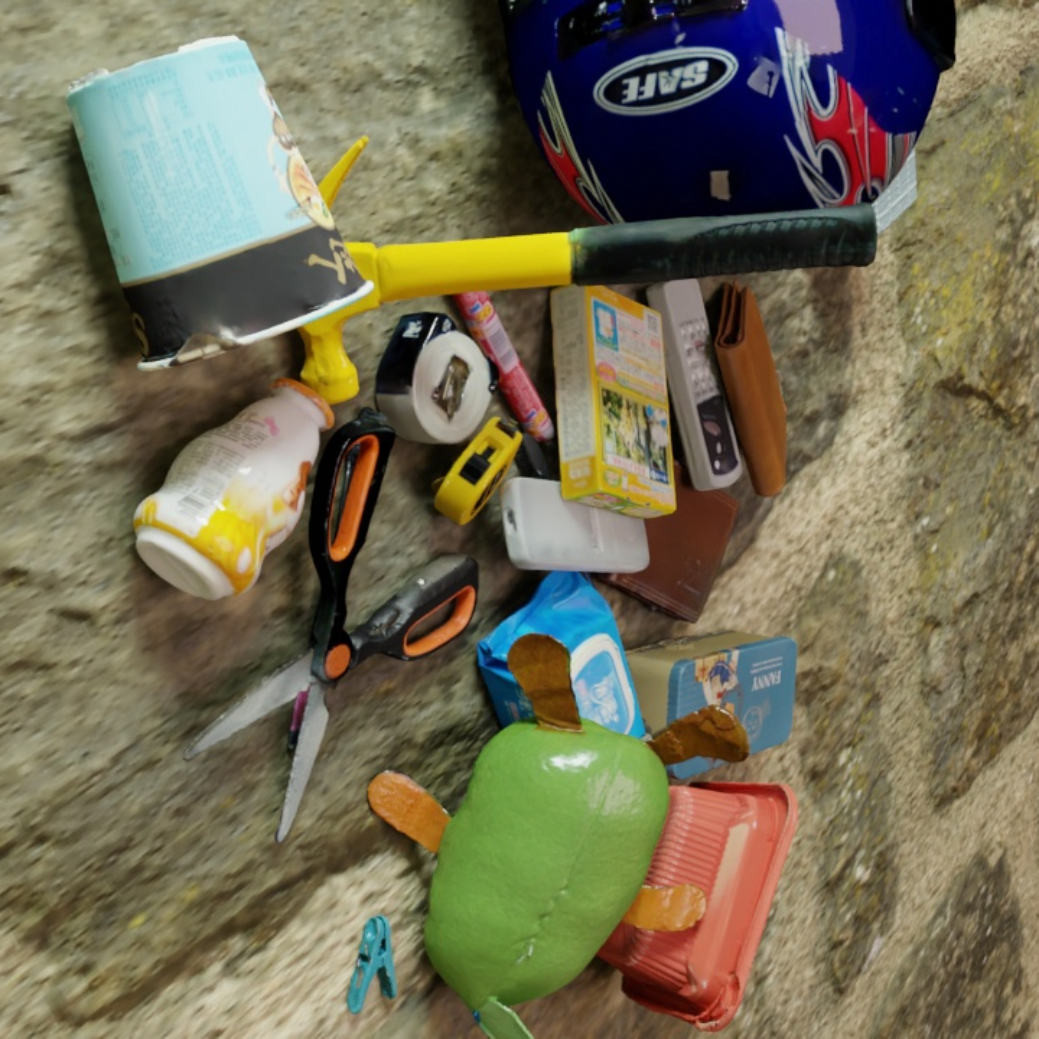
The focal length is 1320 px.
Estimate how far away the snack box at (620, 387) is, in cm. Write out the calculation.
Opposite edges: (606, 288), (619, 513)
Physical size ≈ 14.4 cm
Size in pixels = √((619 − 606)² + (513 − 288)²) = 225 px
Depth = focal length × physical size ÷ size in pixels = 1320 × 14.4 ÷ 225 = 84.5 cm
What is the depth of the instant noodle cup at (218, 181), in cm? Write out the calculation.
Opposite edges: (164, 54), (259, 340)
Physical size ≈ 13.1 cm
Size in pixels = √((259 − 164)² + (340 − 54)²) = 301 px
Depth = focal length × physical size ÷ size in pixels = 1320 × 13.1 ÷ 301 = 57.4 cm
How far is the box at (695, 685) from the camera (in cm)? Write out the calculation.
Opposite edges: (628, 668), (797, 668)
Physical size ≈ 12.6 cm
Size in pixels = 797 − 628 = 169 px
Depth = focal length × physical size ÷ size in pixels = 1320 × 12.6 ÷ 169 = 98.4 cm
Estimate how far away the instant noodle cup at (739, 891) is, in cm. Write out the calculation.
Opposite edges: (747, 783), (657, 1012)
Physical size ≈ 16.7 cm
Size in pixels = √((747 − 657)² + (1012 − 783)²) = 246 px
Depth = focal length × physical size ÷ size in pixels = 1320 × 16.7 ÷ 246 = 89.6 cm
